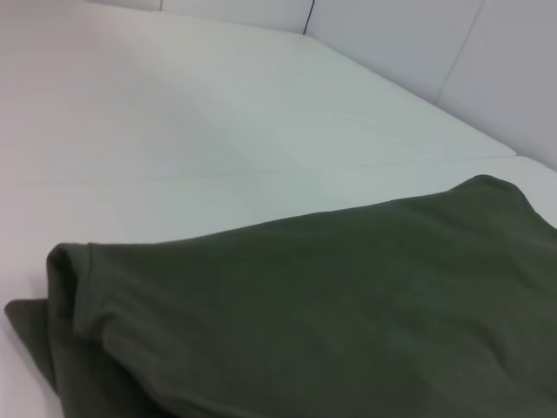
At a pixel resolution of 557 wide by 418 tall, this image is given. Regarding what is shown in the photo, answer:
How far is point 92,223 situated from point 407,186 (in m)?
0.376

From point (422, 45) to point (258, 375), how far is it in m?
0.898

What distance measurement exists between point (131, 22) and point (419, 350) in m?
0.729

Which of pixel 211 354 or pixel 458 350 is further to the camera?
pixel 458 350

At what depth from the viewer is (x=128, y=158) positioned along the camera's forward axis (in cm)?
47.2

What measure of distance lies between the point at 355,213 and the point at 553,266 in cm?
19.5

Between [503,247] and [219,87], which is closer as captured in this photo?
[503,247]

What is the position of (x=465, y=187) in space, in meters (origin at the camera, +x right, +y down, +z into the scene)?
(0.231, -0.030, 0.641)

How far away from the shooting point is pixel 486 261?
491 millimetres

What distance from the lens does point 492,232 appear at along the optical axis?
1.819ft

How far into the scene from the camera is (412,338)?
358 millimetres

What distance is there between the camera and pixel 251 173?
1.711 ft

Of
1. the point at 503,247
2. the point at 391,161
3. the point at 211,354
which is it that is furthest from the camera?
the point at 391,161

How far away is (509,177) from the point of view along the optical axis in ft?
2.517

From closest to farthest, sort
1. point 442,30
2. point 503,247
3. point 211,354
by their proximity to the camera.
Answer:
point 211,354
point 503,247
point 442,30

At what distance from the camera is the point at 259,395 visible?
277 millimetres

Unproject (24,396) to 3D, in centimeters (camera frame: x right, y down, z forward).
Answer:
(-11.3, 8.4, 24.3)

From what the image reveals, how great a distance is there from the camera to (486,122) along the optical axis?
952 millimetres

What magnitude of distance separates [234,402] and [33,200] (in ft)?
0.696

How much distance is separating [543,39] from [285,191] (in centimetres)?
60.7

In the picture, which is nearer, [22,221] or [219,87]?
[22,221]

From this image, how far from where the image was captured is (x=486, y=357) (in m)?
0.367

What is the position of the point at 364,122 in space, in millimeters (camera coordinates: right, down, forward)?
(136, -134, 790)
